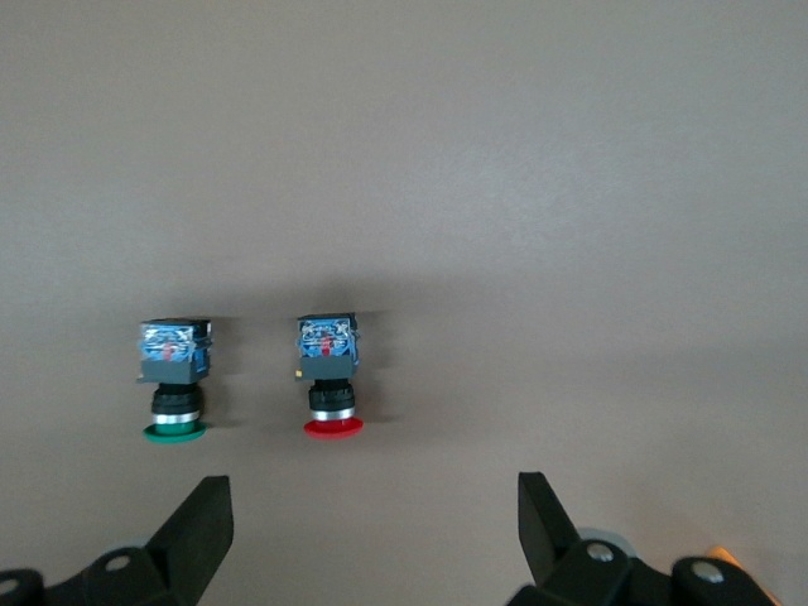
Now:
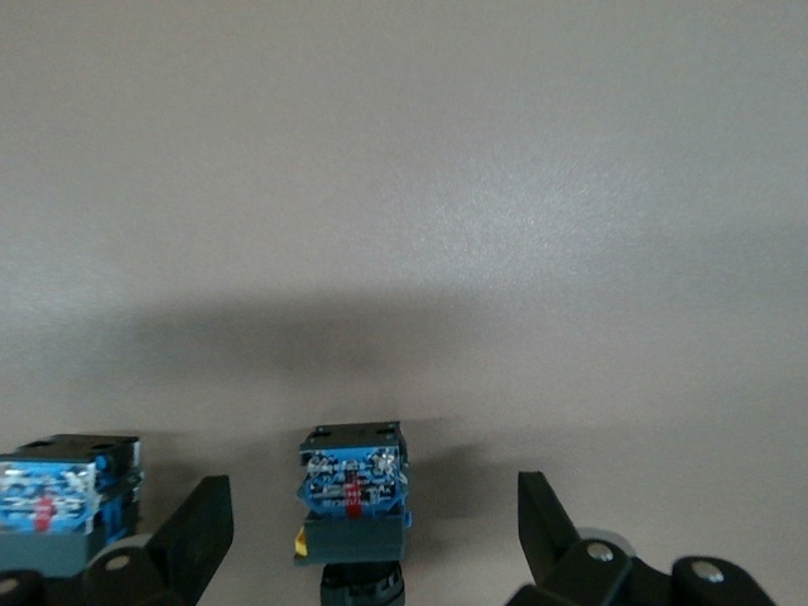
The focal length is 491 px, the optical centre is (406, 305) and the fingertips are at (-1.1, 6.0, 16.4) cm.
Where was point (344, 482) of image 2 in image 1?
[320, 337]
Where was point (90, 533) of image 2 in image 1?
[190, 362]
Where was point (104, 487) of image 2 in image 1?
[196, 341]
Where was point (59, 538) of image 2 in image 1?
[175, 364]
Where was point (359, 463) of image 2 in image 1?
[328, 327]
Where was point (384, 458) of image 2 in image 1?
[342, 326]
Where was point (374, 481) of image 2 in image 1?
[336, 337]
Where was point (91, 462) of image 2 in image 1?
[190, 325]
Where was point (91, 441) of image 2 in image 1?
[187, 319]
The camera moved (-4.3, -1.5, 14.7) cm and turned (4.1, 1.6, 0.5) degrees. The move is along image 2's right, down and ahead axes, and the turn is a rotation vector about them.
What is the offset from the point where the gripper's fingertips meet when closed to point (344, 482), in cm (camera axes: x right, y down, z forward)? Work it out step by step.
Match in image 1: (320, 337)
Lens distortion: small
Corrected for the turn = (320, 337) rotated by (-4.1, -1.6, -0.5) degrees = (306, 374)
Parallax in y = 374 - 482 = -108 px
Pixels from centre = 374 - 305 = 69 px
Depth = (focal length * move down - pixels from centre * move ahead) / parallax = (491 * (-1.5) - 69 * 14.7) / (-108) = (-736.5 - 1014.3) / (-108) = -1750.8 / (-108) = 16.2 cm
Right of the camera = (x - centre x) * depth / focal length = (344 - 406) * 16.2 / 491 = -2.0 cm
Down from the camera = (y - centre y) * depth / focal length = (482 - 305) * 16.2 / 491 = 5.8 cm
From the fingertips = (right, down, depth) - fingertips = (-2.0, 5.8, 16.2) - (-1.1, 6.0, 16.4) = (-0.9, -0.2, -0.2) cm
Would closing now pinch that exact spot? yes
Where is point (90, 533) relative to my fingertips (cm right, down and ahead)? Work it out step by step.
Match in image 1: (190, 362)
Lens distortion: small
Corrected for the turn = (190, 362) rotated by (-4.1, -1.6, -0.5) degrees = (172, 401)
Parallax in y = 401 - 533 = -132 px
Pixels from centre = 401 - 305 = 96 px
Depth = (focal length * move down - pixels from centre * move ahead) / parallax = (491 * (-1.5) - 96 * 14.7) / (-132) = (-736.5 - 1411.2) / (-132) = -2147.7 / (-132) = 16.3 cm
Right of the camera ~ -10.7 cm
Down from the camera ~ 7.7 cm
From the fingertips = (right, down, depth) - fingertips = (-10.7, 7.7, 16.3) - (-1.1, 6.0, 16.4) = (-9.6, 1.7, -0.1) cm
Would closing now pinch that exact spot? no
